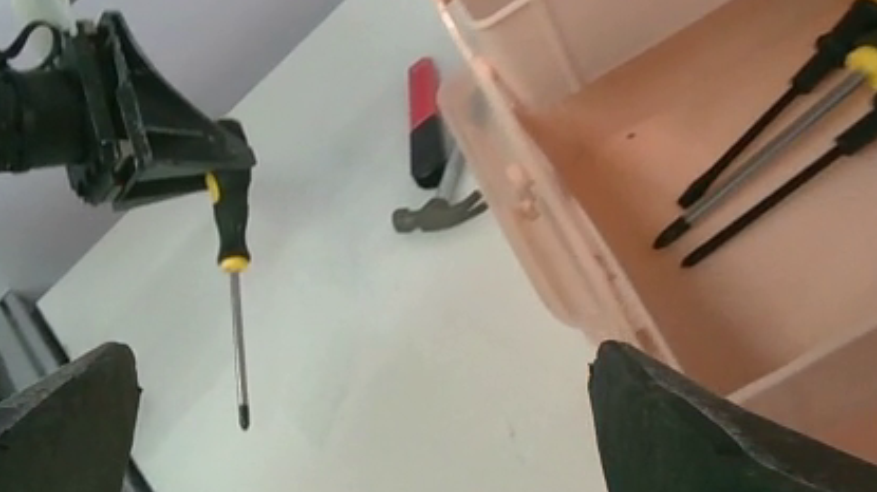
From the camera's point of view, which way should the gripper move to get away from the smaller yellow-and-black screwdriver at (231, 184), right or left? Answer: Right
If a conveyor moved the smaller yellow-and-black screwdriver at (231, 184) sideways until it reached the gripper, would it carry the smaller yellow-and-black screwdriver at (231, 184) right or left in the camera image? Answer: Right
